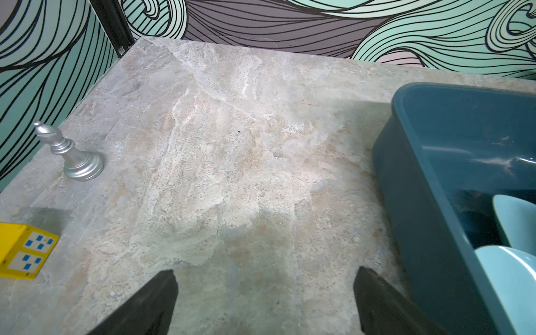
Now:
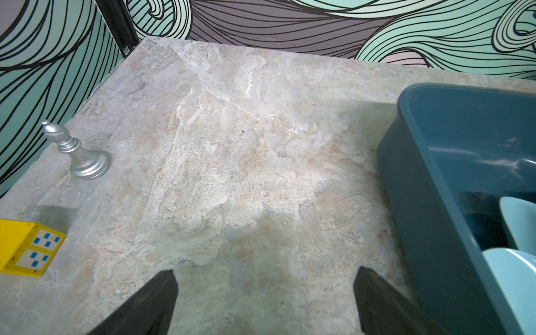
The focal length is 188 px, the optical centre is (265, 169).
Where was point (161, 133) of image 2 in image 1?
[157, 133]
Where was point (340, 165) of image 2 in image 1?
[335, 165]
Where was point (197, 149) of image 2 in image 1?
[193, 149]
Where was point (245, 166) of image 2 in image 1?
[241, 166]
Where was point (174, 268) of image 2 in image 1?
[173, 269]
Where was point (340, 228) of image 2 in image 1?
[335, 228]
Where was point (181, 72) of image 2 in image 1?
[176, 72]
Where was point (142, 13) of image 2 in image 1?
[137, 13]
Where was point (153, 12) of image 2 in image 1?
[148, 11]
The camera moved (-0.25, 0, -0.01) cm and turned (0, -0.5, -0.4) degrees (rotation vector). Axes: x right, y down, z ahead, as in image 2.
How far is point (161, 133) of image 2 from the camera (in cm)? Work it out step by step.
Same point in image 1: (157, 133)
Lens distortion: small
Corrected for the turn = (157, 133) rotated by (0, 0.5, 0.4) degrees = (159, 132)
Shift in x = 159 − 161 = -2 px, too small to triangulate
Depth ≈ 22.0 cm
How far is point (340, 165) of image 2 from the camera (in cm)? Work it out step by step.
Same point in image 1: (335, 165)
Lens distortion: small
Corrected for the turn = (335, 165) rotated by (0, 0.5, 0.4) degrees = (337, 165)
Shift in x = 337 − 340 = -3 px, too small to triangulate
Depth ≈ 20.9 cm
